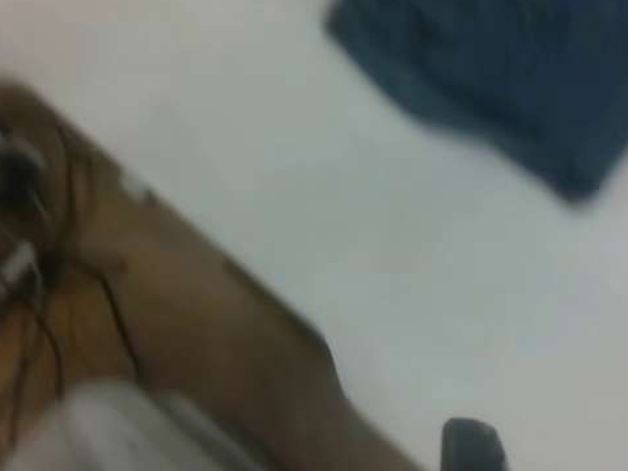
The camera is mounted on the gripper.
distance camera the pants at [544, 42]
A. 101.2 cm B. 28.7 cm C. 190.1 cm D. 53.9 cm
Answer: D
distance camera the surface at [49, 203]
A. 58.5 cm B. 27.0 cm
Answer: A
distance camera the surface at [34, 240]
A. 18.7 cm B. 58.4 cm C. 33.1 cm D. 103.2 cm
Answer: B
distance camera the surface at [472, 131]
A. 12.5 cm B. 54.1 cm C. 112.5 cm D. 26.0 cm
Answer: B
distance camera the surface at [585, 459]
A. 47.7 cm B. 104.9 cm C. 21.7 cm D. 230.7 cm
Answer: A
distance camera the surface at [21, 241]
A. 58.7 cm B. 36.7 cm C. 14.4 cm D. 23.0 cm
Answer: A
